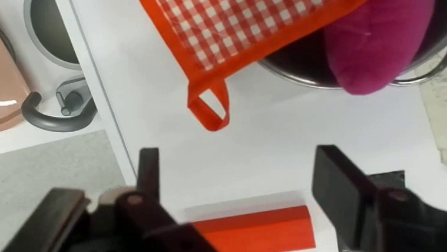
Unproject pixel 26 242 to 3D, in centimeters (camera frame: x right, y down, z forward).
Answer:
(-4.6, 2.8, 9.7)

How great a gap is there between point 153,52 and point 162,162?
82 millimetres

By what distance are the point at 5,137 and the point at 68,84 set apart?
15.7cm

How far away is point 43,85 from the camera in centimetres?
67.3

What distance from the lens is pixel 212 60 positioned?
213 millimetres

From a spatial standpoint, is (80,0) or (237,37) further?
(80,0)

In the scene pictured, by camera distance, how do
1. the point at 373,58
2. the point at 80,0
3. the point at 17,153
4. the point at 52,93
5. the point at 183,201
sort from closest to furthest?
1. the point at 373,58
2. the point at 80,0
3. the point at 183,201
4. the point at 52,93
5. the point at 17,153

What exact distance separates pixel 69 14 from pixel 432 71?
210 mm

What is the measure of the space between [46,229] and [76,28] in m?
0.192

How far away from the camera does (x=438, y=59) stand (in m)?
0.260

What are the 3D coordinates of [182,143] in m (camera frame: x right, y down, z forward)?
(-0.029, 0.012, 0.304)

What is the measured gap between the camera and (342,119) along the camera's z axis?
0.960 feet

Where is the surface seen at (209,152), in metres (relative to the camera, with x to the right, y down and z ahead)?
(-0.010, 0.018, 0.307)

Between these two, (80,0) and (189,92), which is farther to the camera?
(80,0)

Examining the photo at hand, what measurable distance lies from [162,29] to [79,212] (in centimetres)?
12.1

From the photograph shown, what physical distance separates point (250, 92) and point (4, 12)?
51.0cm

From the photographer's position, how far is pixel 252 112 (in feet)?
0.962

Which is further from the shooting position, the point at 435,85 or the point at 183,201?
the point at 183,201

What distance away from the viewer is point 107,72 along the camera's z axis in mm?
281

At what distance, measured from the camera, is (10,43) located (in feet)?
2.111

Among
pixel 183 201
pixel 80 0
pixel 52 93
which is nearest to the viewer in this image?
pixel 80 0

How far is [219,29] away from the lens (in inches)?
8.22

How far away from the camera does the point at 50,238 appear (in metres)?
0.099
